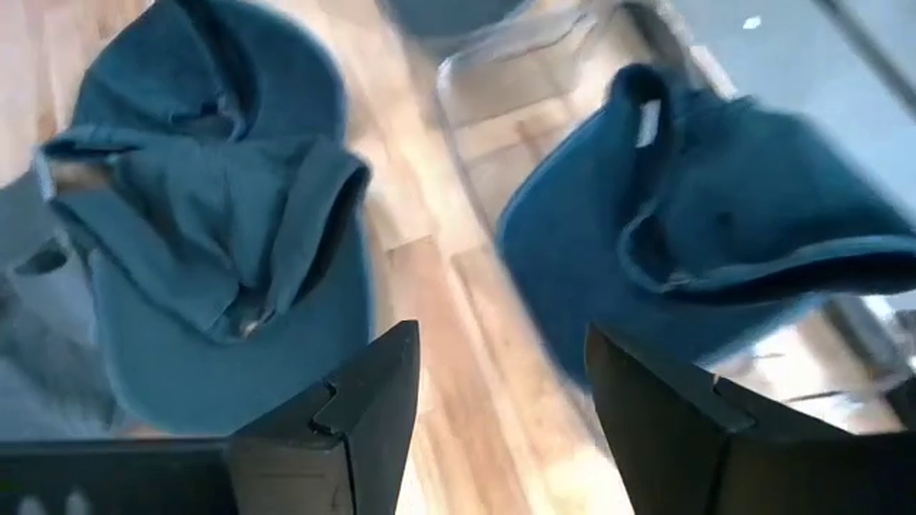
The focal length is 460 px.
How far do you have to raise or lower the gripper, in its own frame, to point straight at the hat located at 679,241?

Down: 34 millimeters.

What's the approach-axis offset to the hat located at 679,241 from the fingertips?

Approx. 174 millimeters.

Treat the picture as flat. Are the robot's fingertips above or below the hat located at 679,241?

Below.

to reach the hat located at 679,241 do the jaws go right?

Yes

